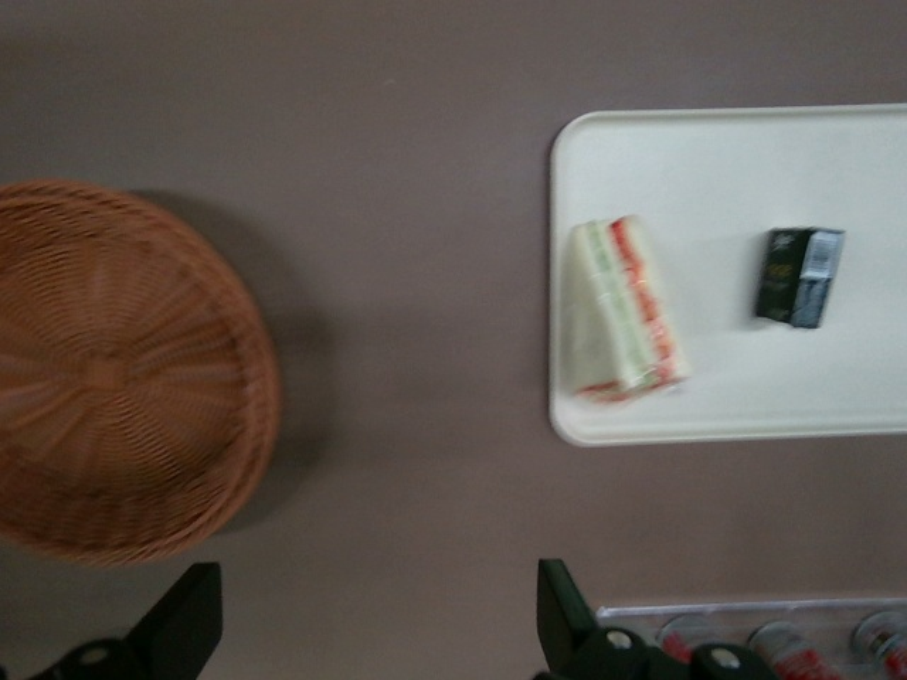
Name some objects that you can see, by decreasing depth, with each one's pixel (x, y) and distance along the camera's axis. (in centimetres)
- brown wicker basket: [139, 383]; 44.4 cm
- white tray: [707, 186]; 43.4 cm
- small black box: [800, 265]; 39.9 cm
- sandwich: [620, 343]; 37.8 cm

